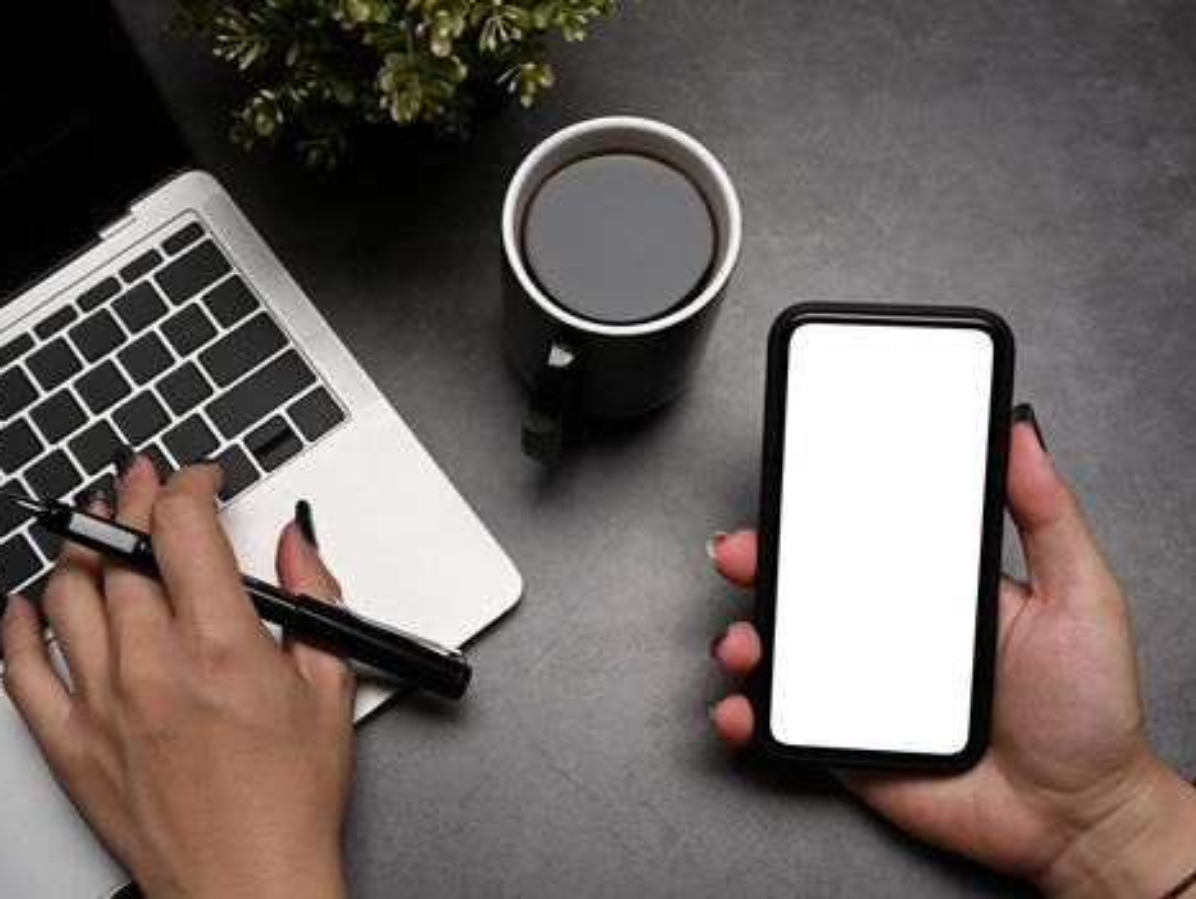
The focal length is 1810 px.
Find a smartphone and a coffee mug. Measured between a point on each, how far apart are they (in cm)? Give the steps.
Smartphone: at (879, 535), depth ≈ 61.9 cm
Coffee mug: at (612, 270), depth ≈ 60.1 cm
Offset in the image plane ≈ 12.7 cm
Depth offset = 61.9 - 60.1 = 1.8 cm
Distance = √(offset in the image plane² + depth offset²) = √(12.7² + 1.8²) = 12.8 cm
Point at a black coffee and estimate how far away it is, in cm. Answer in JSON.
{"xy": [619, 237], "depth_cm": 60.5}
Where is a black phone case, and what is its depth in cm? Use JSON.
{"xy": [989, 525], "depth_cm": 61.5}
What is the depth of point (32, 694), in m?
0.625
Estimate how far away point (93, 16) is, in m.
0.593
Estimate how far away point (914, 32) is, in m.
0.720
